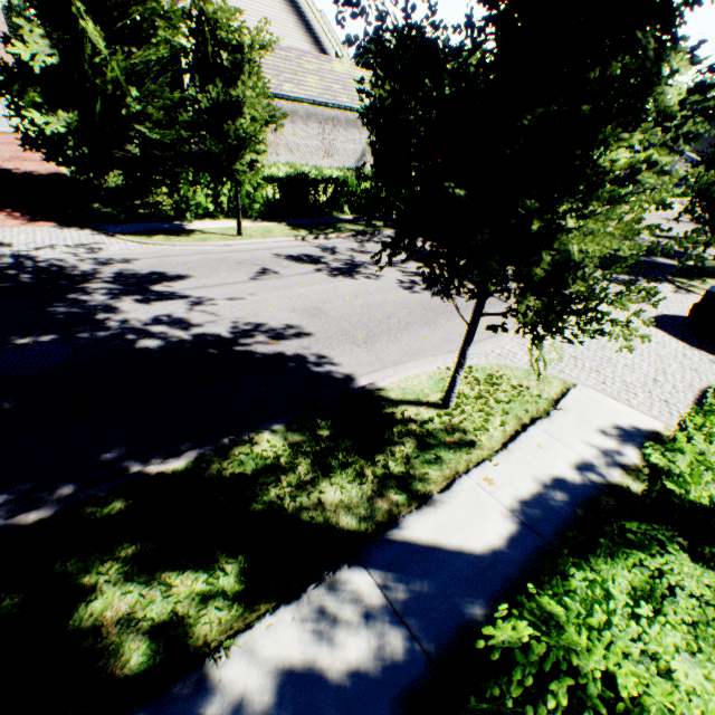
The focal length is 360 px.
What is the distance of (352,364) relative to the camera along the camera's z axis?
6.58 metres

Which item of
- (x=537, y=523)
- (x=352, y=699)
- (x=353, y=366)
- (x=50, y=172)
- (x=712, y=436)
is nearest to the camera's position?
(x=352, y=699)

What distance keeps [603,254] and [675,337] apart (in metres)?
7.87

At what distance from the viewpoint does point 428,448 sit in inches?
188

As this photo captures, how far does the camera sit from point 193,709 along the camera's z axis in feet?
8.02

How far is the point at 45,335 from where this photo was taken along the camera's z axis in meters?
6.32

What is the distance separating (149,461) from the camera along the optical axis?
428cm

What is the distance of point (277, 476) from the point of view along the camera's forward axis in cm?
410

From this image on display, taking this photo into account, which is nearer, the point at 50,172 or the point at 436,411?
the point at 436,411

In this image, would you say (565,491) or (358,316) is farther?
(358,316)

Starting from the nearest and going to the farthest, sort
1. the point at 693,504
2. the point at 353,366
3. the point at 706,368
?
the point at 693,504, the point at 353,366, the point at 706,368

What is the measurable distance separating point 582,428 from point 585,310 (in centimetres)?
258

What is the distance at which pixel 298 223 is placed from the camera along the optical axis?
1566 cm

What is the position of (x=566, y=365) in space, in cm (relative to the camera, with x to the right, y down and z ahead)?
(424, 17, 724)

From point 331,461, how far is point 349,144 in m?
21.2

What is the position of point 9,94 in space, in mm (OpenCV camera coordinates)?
(-10609, -8021, 10898)

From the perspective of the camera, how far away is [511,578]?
3.43m

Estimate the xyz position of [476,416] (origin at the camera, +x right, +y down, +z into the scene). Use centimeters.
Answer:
(182, 90, 547)

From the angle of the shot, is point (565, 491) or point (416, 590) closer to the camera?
point (416, 590)

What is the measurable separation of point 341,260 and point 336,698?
11.0 m

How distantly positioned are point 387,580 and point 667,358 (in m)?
8.49

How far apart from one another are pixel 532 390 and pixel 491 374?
0.73 meters

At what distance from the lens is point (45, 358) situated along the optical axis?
577 cm
